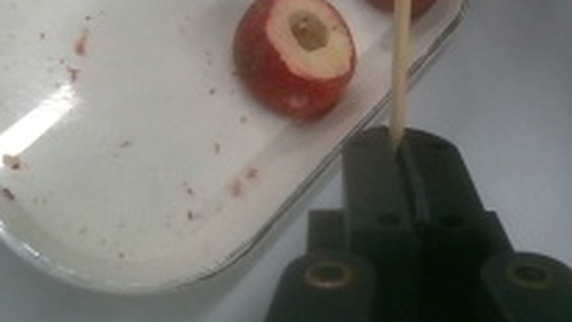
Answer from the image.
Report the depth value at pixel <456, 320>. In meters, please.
0.078 meters
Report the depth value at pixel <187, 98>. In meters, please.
0.141 meters
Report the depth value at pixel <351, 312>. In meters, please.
0.065 meters
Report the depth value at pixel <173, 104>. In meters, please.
0.138 meters
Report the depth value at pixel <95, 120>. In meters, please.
0.130 meters
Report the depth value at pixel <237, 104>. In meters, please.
0.146 meters
